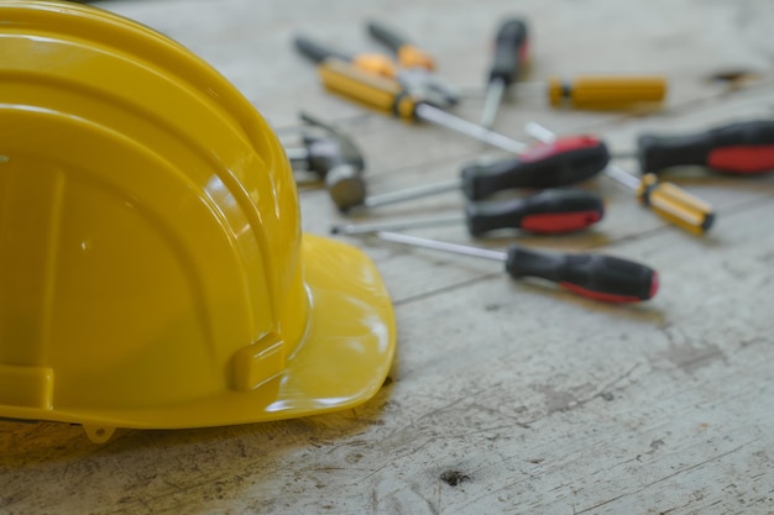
How far away from the viewer does the hard hat vent slot @ [259, 362] sit? Give it in inches. Just the number.
32.3
Where along the depth axis is the screwdriver @ [559, 268], counting from the camera? Give it in inches. Just the number.
36.7
What's the physical length of the hard hat vent slot @ [259, 362]? Give it in inches. Just the number.
1.6
Determine the physical width of the hard hat vent slot @ [259, 362]. Give it in inches. Just the number.
1.0
